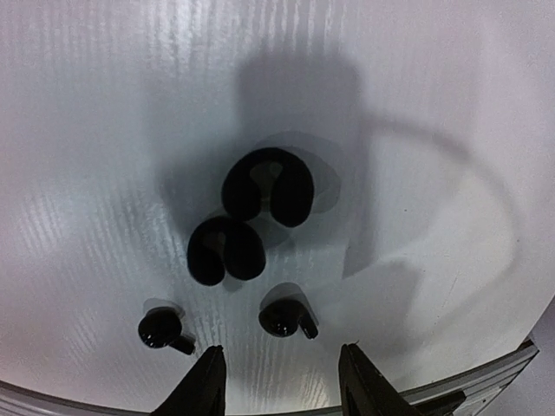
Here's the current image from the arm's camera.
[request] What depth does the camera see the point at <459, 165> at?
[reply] 9.8cm or so.
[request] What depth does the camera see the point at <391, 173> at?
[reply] 9.6cm or so.
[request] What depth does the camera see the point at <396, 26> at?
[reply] 7.3cm or so.
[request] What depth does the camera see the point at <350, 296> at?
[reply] 12.1cm or so.
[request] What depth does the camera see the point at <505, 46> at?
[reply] 7.7cm or so.
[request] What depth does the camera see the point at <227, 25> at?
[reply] 6.8cm or so.
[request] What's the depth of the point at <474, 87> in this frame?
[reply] Around 8.4cm.
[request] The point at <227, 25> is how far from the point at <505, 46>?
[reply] About 10.0cm.
